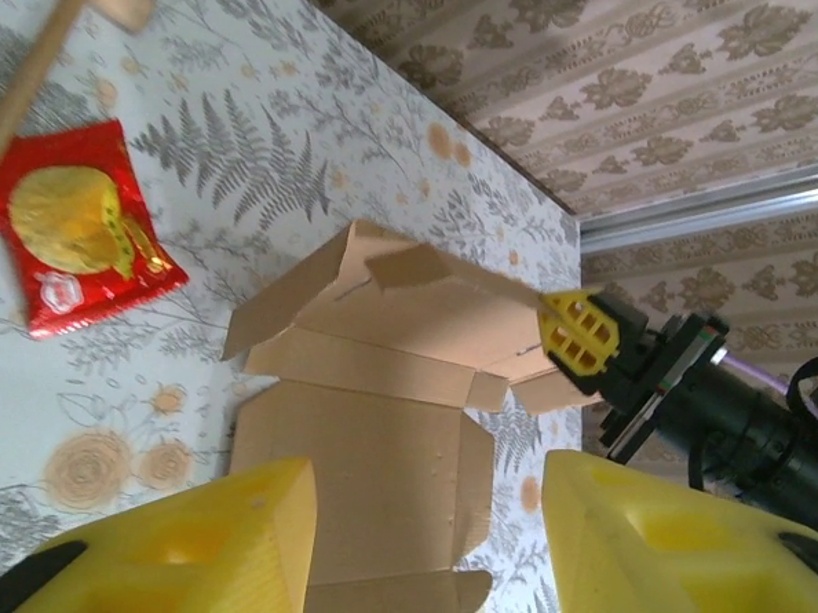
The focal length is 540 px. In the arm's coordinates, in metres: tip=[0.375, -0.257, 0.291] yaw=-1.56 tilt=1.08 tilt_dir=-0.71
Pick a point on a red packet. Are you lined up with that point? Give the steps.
Red packet: at (62, 196)
Spot straight below the gripper: (2, 453)
Error right in the picture ~ -0.001 m
Error up in the picture ~ 0.131 m
Picture right, in the arm's axes = (cos(yaw), sin(yaw)) = (cos(-1.56), sin(-1.56)) = (0.011, -1.000)
Picture up, in the arm's axes = (-sin(yaw), cos(yaw)) = (1.000, 0.011)
Move = error right * picture right + error up * picture up = -0.001 * (0.011, -1.000) + 0.131 * (1.000, 0.011) = (0.131, 0.002) m
Target = tip + move = (0.375, -0.257) + (0.131, 0.002) = (0.506, -0.255) m
Distance to move = sqrt(0.131**2 + 0.002**2) = 0.131 m
Lined up (within 0.02 m)? 0.131 >= 0.02, so no
